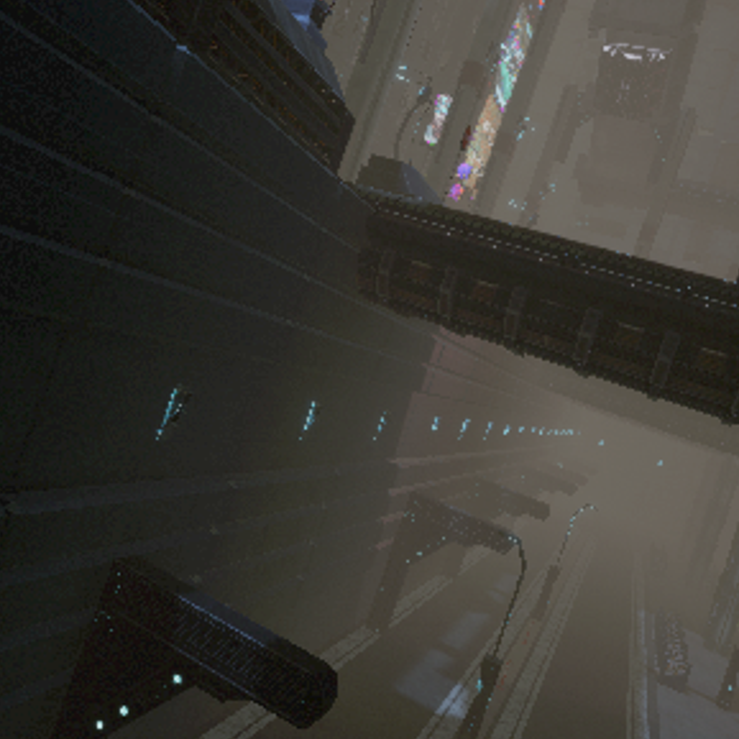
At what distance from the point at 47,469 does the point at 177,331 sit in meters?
2.65

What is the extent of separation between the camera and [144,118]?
9.17m

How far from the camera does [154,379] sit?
11821 millimetres

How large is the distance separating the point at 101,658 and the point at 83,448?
3342 mm

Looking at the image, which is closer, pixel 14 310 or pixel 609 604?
pixel 14 310

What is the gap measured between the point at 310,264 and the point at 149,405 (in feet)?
15.3

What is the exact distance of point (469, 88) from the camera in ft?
116

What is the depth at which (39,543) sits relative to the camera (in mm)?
10233

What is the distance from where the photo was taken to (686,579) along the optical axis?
6689cm

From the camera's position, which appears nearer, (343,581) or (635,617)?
(343,581)

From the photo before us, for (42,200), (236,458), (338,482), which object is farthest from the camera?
(338,482)

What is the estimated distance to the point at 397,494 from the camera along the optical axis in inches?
1086

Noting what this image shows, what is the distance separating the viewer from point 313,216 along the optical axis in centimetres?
1485

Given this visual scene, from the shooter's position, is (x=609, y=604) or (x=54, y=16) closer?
(x=54, y=16)

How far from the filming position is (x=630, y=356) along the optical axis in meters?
15.7

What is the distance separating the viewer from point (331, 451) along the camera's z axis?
20499 millimetres

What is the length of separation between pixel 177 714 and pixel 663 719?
71.8 ft

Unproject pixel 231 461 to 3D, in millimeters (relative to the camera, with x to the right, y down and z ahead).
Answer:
(-2660, 1690, 15413)

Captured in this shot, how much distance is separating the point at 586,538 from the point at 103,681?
213 ft

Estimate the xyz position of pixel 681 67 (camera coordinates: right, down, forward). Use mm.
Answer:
(18779, -18689, 51752)

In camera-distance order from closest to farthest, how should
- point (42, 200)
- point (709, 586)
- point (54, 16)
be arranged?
point (54, 16)
point (42, 200)
point (709, 586)

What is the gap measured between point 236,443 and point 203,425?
1571 millimetres

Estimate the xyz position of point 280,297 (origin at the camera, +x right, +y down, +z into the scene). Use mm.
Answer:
(-1631, -1290, 14315)
